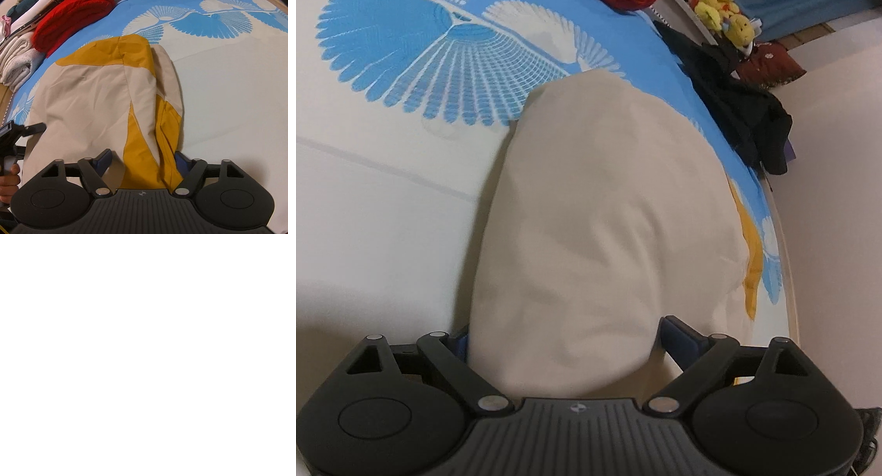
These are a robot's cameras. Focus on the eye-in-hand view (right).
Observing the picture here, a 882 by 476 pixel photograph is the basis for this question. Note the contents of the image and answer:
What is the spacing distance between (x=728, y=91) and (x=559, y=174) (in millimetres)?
968

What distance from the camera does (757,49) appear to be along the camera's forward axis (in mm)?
1112

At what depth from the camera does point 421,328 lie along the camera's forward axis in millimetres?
122

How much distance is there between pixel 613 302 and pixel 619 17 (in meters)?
0.682

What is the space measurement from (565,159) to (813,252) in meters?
1.443

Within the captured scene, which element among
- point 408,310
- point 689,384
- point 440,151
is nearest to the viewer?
point 689,384

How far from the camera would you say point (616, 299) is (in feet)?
0.381

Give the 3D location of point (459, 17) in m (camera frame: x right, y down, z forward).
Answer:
(-0.125, -0.220, 0.201)

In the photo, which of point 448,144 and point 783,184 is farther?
point 783,184

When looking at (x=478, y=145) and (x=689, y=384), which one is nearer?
(x=689, y=384)

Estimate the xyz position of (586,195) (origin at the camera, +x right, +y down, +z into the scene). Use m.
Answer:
(-0.001, -0.019, 0.128)

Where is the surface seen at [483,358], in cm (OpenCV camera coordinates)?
(-4.0, 4.6, 9.8)

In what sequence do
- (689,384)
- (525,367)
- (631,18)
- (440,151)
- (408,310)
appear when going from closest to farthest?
(689,384) → (525,367) → (408,310) → (440,151) → (631,18)

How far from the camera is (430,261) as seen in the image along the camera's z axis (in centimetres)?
13.7

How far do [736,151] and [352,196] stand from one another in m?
1.015

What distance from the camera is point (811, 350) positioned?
0.960 meters

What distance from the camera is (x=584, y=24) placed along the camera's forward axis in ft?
1.247

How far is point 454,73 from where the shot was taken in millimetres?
182

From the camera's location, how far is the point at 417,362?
0.080 m

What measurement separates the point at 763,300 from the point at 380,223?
72.9cm

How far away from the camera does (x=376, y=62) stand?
0.443 feet

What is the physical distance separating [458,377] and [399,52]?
22.4 cm
